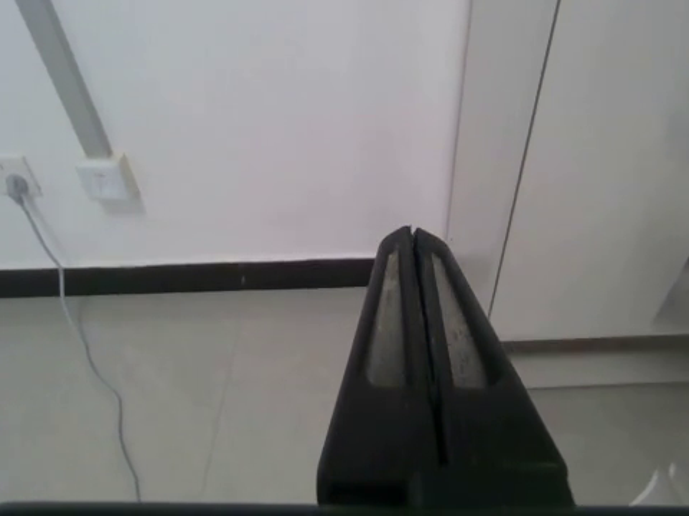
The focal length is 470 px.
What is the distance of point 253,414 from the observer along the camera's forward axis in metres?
0.685

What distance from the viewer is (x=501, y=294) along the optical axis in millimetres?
557

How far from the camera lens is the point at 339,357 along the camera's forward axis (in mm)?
739

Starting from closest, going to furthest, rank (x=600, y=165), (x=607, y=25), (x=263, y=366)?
(x=607, y=25), (x=600, y=165), (x=263, y=366)

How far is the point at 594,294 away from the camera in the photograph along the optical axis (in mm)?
565

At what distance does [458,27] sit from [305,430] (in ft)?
1.942

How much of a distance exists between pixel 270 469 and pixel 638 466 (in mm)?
511

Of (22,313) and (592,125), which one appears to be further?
(22,313)

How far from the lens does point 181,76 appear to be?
63.0 centimetres

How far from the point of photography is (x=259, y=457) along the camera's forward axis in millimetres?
641

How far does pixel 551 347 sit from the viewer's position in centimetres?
71.7

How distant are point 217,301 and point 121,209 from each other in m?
0.215

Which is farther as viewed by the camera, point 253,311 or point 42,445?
point 253,311

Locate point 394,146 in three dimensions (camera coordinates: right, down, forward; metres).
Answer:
(0.073, -0.167, 0.691)

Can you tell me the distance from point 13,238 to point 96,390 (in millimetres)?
287

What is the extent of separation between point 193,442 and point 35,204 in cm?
44.0

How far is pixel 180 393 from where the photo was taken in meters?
0.712

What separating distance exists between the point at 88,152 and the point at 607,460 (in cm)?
85.4

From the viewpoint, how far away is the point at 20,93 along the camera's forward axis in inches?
25.14

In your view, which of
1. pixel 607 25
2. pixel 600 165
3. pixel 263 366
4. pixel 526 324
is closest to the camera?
pixel 607 25

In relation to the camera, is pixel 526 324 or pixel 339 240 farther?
pixel 339 240

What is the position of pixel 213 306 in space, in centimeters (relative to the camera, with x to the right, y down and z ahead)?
(-23.1, 8.4, 82.4)

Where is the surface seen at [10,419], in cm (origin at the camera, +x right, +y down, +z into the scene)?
(-48.7, 23.6, 69.2)
